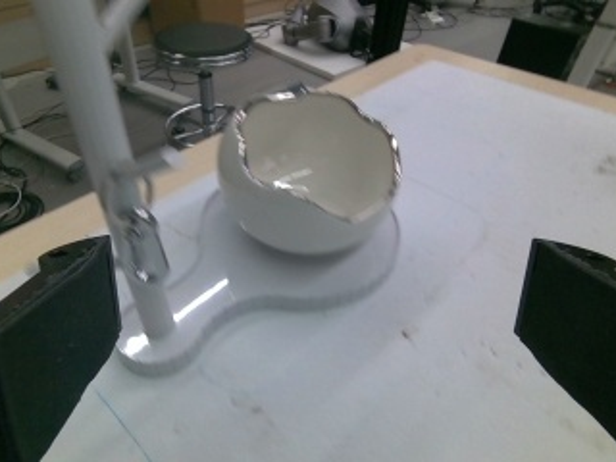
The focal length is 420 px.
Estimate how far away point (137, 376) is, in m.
0.26
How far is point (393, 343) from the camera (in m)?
0.28
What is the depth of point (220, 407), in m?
0.25
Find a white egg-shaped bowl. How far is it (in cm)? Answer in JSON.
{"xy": [307, 153], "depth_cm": 34.6}
